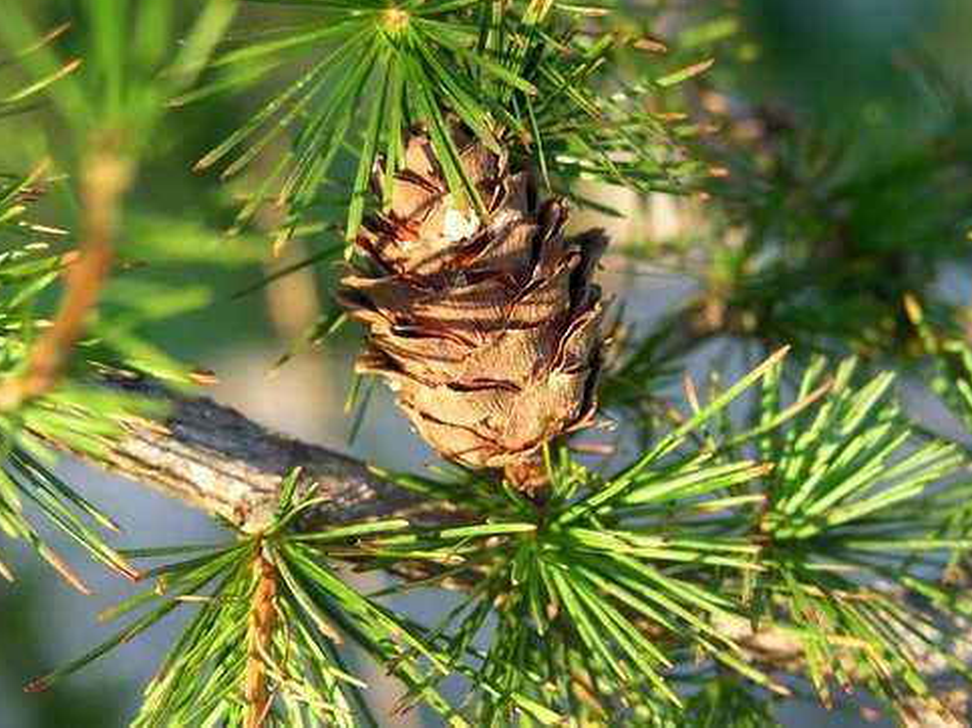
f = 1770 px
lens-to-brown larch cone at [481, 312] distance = 15.3 cm
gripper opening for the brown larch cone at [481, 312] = 2.1 cm
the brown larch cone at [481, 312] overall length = 3.2 cm
